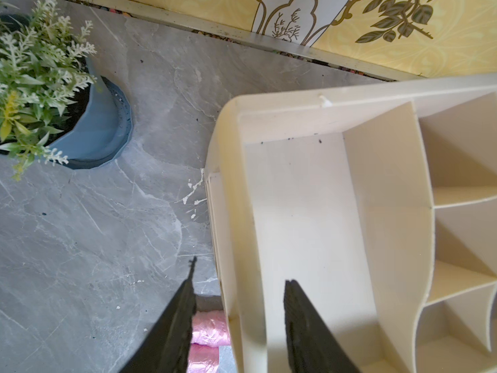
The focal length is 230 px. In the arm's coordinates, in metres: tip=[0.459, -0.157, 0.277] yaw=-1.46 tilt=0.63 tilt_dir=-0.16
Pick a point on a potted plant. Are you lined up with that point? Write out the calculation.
Potted plant: pixel (0, 74)
Spot straight below the gripper: (204, 223)
Error right in the image ≈ -0.159 m
Error up in the image ≈ 0.120 m
Image right, in the arm's axes = (cos(yaw), sin(yaw)) = (cos(-1.46), sin(-1.46)) = (0.111, -0.994)
Image up, in the arm's axes = (-sin(yaw), cos(yaw)) = (0.994, 0.111)
Move = error right × image right + error up × image up = -0.159 × (0.111, -0.994) + 0.120 × (0.994, 0.111) = (0.102, 0.171) m
New position = tip + move = (0.459, -0.157) + (0.102, 0.171) = (0.561, 0.014) m
Length of the move = √(0.102² + 0.171²) = 0.199 m
Lined up (within 0.02 m)? 0.199 ≥ 0.02, so no
